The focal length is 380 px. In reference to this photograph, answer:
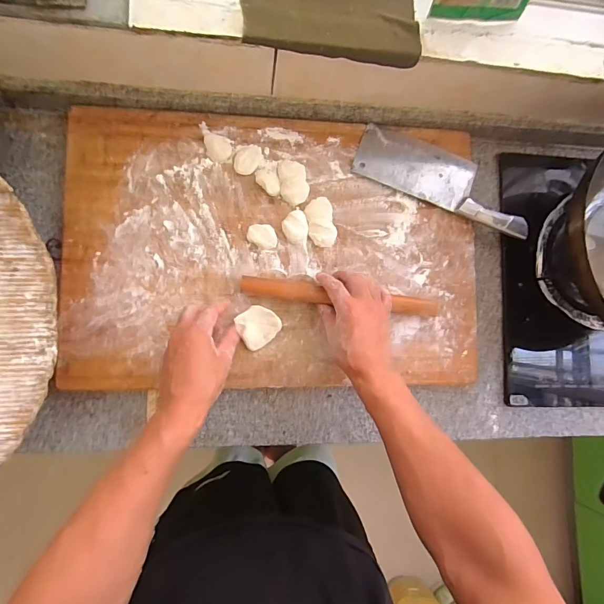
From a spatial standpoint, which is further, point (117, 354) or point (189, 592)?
point (117, 354)

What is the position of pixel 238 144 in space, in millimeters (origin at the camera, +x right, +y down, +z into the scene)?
(-92, -228, 552)

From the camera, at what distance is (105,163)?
1.742 ft

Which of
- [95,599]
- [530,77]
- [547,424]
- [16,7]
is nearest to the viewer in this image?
[95,599]

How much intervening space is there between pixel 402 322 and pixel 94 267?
1.444 feet

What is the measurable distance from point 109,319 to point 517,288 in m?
0.613

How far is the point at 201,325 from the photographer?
1.465 ft

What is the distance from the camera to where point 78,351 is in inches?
20.01

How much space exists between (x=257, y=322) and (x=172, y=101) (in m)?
0.334

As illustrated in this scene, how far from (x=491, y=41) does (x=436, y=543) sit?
583mm

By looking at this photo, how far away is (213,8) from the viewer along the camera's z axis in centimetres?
43.3

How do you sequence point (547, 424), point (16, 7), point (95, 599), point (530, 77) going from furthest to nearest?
point (547, 424) → point (530, 77) → point (16, 7) → point (95, 599)

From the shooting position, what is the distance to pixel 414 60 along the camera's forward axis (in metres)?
0.468

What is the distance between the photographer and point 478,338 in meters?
0.606

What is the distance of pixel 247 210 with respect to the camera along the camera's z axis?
55.0cm

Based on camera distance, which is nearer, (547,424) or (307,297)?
(307,297)

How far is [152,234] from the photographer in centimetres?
52.9

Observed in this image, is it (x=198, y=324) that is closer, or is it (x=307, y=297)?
(x=198, y=324)

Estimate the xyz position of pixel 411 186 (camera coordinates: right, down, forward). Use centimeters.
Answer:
(16.4, -17.4, 57.5)

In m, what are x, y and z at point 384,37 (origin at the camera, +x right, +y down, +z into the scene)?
(0.099, -0.317, 0.457)

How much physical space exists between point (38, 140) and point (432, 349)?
641 mm

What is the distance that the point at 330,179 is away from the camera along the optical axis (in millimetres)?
567

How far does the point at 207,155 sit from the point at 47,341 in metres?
0.318
